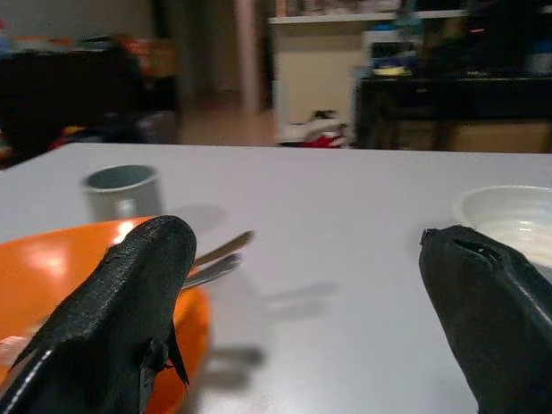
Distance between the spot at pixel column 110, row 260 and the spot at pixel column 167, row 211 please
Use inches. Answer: 16.7 inches
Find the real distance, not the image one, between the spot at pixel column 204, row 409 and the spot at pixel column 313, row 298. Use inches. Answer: 5.1 inches
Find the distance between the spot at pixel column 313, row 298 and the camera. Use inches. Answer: 12.5 inches
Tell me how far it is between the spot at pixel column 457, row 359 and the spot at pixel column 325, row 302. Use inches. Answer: 9.2 inches
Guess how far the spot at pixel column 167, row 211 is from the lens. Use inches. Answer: 18.9 inches
